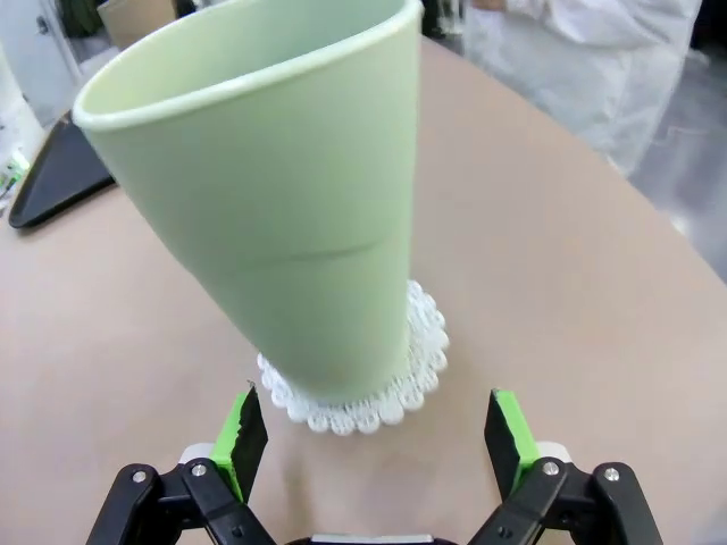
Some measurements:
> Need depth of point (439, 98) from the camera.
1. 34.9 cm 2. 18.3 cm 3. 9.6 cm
1
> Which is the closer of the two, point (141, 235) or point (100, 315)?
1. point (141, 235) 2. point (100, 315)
2
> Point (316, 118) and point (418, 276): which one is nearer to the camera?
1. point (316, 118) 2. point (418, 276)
1
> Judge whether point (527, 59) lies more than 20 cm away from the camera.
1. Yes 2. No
1
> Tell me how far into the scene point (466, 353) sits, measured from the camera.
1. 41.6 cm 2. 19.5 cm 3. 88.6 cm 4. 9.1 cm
2
